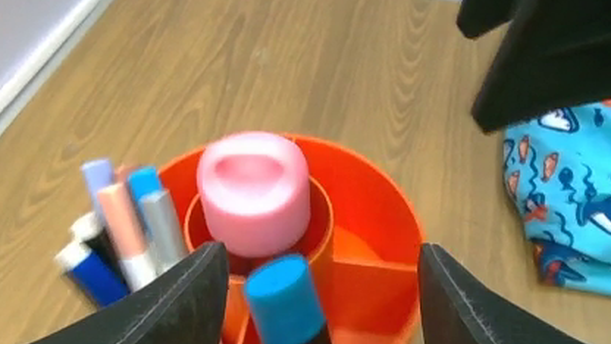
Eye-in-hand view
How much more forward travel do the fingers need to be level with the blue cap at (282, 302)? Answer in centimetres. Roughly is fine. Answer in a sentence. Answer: The remaining forward travel before the fingers are even with the blue cap at (282, 302) is 2 cm.
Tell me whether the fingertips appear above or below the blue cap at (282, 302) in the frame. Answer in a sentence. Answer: In the frame, the fingertips are above the blue cap at (282, 302).
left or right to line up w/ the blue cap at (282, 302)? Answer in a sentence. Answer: In this image, the blue cap at (282, 302) sits on the gripper's left.
